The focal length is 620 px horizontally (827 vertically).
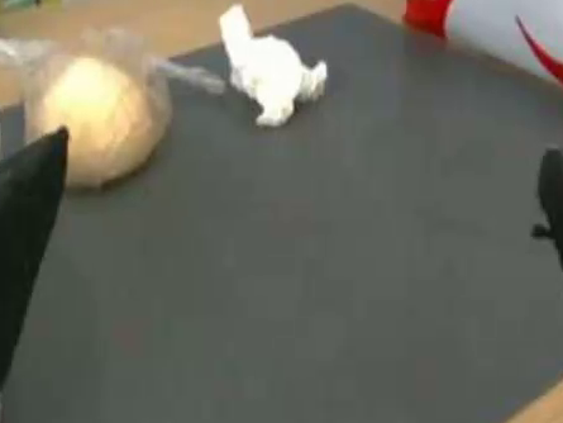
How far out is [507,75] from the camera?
48.3cm

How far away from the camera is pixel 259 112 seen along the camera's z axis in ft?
1.499

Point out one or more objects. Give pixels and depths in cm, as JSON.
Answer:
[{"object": "food bag", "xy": [98, 109], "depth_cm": 36.8}]

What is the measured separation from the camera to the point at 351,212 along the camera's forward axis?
1.169 ft

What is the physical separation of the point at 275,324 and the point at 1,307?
200mm

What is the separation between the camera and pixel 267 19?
2.053 ft

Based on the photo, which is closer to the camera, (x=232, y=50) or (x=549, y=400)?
(x=549, y=400)

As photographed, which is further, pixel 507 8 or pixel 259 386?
pixel 507 8

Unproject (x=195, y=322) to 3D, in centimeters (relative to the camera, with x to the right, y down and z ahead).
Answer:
(-4.1, 3.9, 29.3)

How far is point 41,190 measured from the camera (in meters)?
0.111

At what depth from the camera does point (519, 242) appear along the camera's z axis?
32.8 cm

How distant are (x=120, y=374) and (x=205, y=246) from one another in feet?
0.272

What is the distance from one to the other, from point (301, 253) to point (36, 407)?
14.2cm

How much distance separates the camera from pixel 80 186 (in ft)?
1.242

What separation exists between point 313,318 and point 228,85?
0.241 m

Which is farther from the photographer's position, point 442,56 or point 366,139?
point 442,56

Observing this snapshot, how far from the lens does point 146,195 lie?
1.247 ft

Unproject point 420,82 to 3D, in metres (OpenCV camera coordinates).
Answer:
(0.108, -0.076, 0.482)
